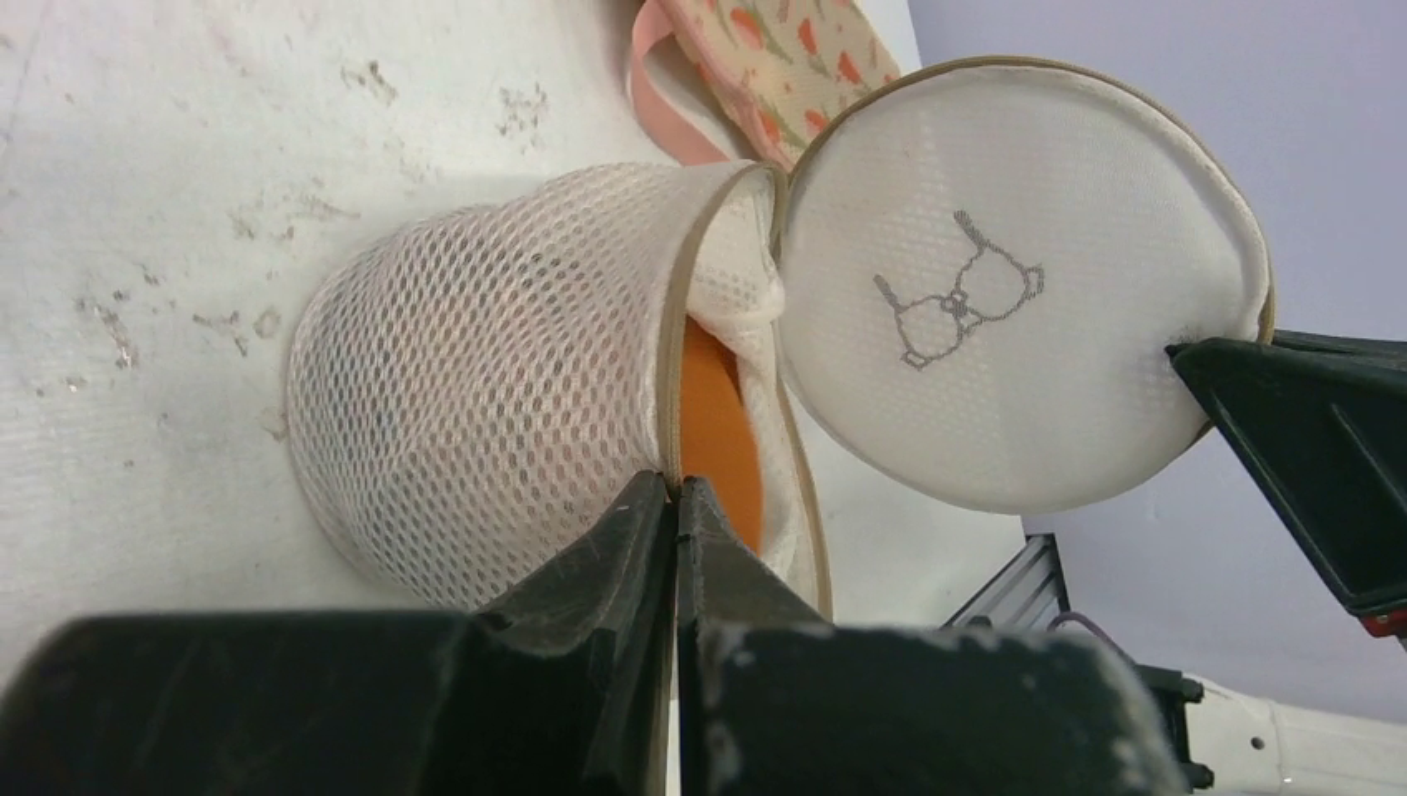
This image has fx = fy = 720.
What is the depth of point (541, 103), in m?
0.330
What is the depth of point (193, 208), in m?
0.218
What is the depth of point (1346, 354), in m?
0.197
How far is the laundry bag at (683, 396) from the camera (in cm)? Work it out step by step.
Physical size ~ 28.0 cm
Edges: (312, 505), (1258, 228)
Apparent size = sqrt((1258 - 312)**2 + (505 - 228)**2) = 986 px
Distance from the camera = focal length * physical size / apparent size = 720 * 28.0 / 986 = 20.4 cm
